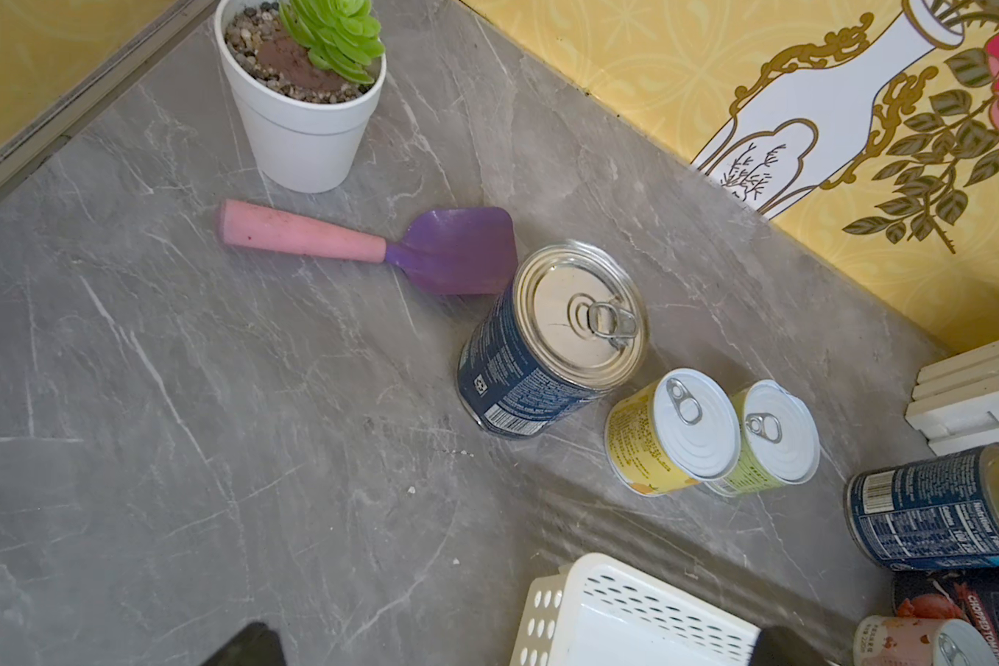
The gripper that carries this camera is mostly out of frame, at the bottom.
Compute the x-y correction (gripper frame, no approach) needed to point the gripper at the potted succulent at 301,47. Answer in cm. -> 12.1cm to the left, then 11.7cm up
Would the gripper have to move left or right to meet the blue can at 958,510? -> Right
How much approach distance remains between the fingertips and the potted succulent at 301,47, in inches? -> About 10.9in
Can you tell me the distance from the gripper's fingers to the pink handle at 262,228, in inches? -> About 11.3in
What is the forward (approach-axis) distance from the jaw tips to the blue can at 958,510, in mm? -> About 227mm
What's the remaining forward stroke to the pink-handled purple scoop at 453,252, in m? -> About 0.308m
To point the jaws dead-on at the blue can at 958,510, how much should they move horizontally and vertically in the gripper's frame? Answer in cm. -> 34.3cm to the right, then 16.9cm down
